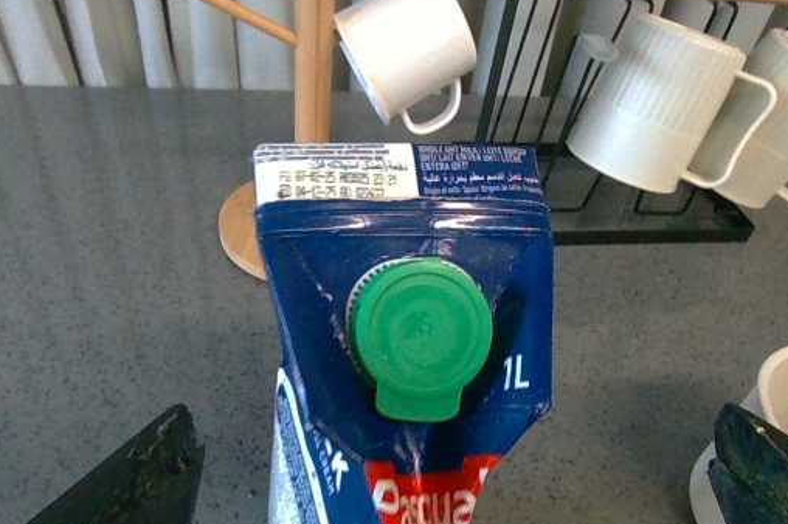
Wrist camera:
Prompt: Does the width of the small white cup located at x=653, y=104 exceed 30 centimetres?
Response: no

Prompt: From the camera, how far is the small white cup located at x=653, y=104? Roughly is fine.
Response: 39 centimetres

